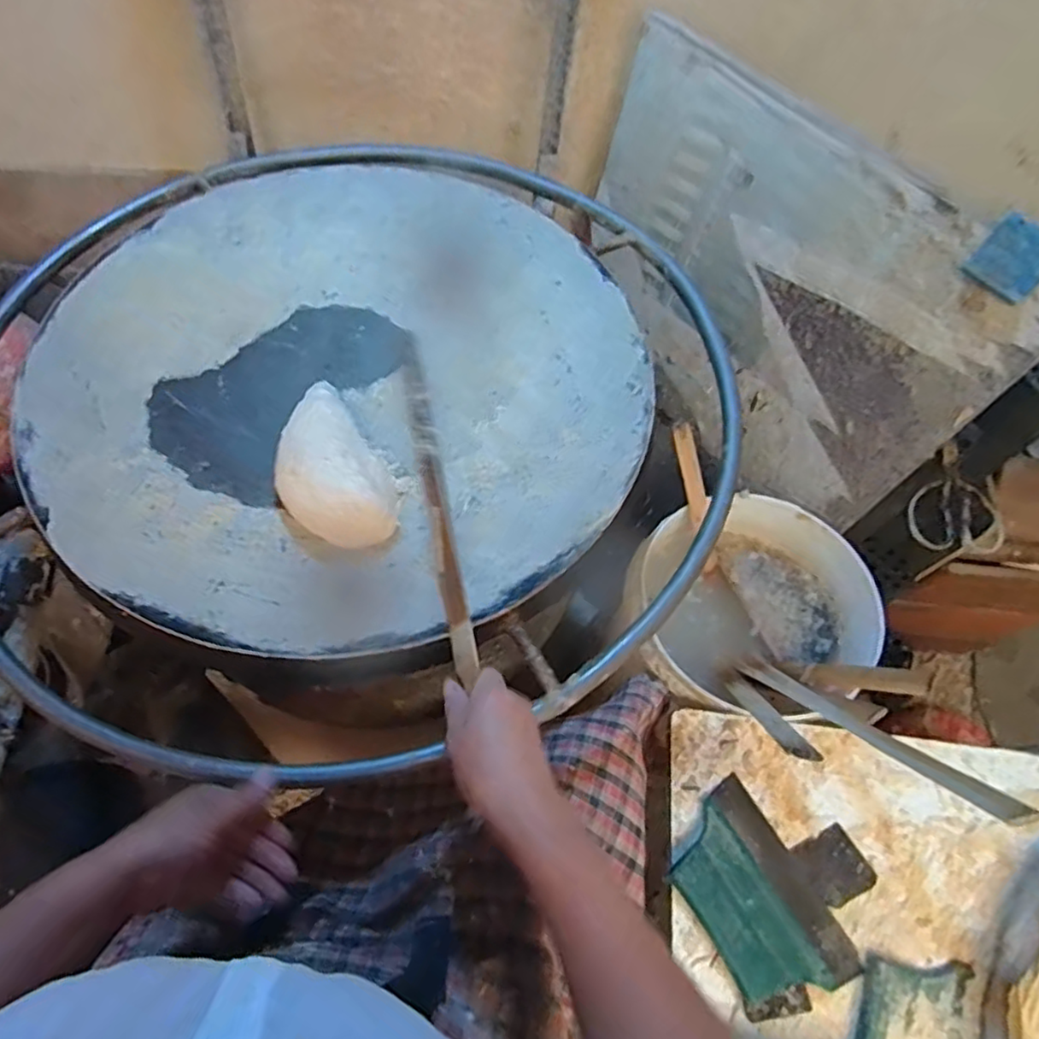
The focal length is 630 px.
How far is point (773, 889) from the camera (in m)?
0.594
